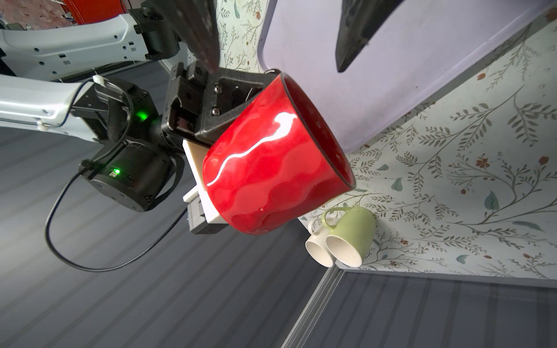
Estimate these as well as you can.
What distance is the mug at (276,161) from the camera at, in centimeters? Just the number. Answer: 10.8
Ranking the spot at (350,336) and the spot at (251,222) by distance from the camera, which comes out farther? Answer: spot at (350,336)
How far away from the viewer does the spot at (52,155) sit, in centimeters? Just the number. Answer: 52.0
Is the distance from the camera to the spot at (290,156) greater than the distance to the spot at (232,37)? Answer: Nope.
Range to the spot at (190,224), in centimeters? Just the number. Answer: 18.3
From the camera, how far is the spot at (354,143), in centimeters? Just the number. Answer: 36.6
